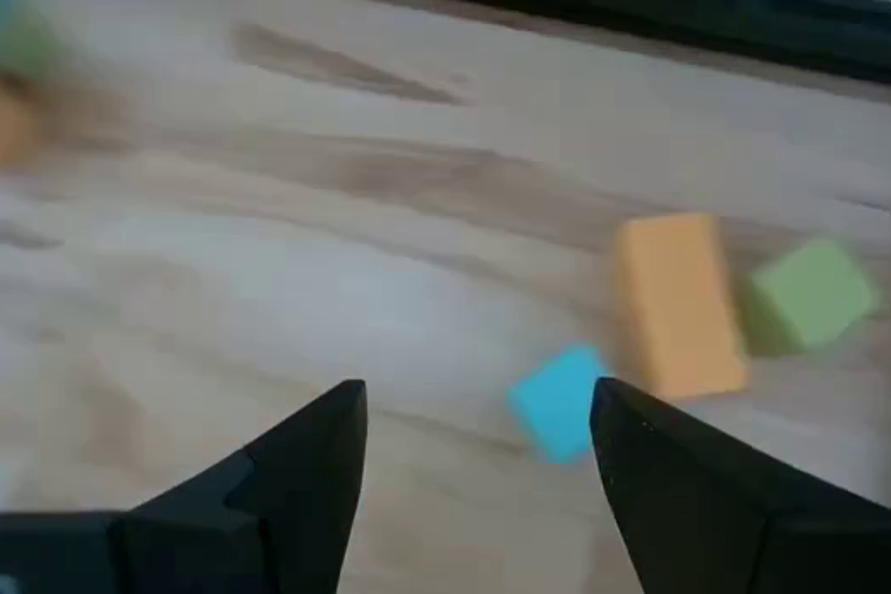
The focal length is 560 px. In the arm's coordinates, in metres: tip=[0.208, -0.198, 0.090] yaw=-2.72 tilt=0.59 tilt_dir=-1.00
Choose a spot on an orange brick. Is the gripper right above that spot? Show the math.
Orange brick: at (677, 306)
Spot straight below the gripper: (486, 419)
Error right in the image ≈ 0.064 m
Error up in the image ≈ 0.035 m
Image right, in the arm's axes = (cos(yaw), sin(yaw)) = (cos(-2.72), sin(-2.72)) = (-0.912, -0.409)
Image up, in the arm's axes = (-sin(yaw), cos(yaw)) = (0.409, -0.912)
Move = error right · image right + error up · image up = 0.064 · (-0.912, -0.409) + 0.035 · (0.409, -0.912) = (-0.044, -0.058) m
New position = tip + move = (0.208, -0.198) + (-0.044, -0.058) = (0.164, -0.256) m
Distance to move = √((-0.044)² + (-0.058)²) = 0.073 m
Lined up (within 0.02 m)? 0.073 ≥ 0.02, so no
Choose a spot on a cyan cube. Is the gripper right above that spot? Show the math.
Cyan cube: at (563, 404)
Spot straight below the gripper: (486, 419)
Error right in the image ≈ 0.024 m
Error up in the image ≈ 0.003 m
Image right, in the arm's axes = (cos(yaw), sin(yaw)) = (cos(-2.72), sin(-2.72)) = (-0.912, -0.409)
Image up, in the arm's axes = (-sin(yaw), cos(yaw)) = (0.409, -0.912)
Move = error right · image right + error up · image up = 0.024 · (-0.912, -0.409) + 0.003 · (0.409, -0.912) = (-0.021, -0.013) m
New position = tip + move = (0.208, -0.198) + (-0.021, -0.013) = (0.187, -0.211) m
Distance to move = √((-0.021)² + (-0.013)²) = 0.025 m
Lined up (within 0.02 m)? 0.025 ≥ 0.02, so no
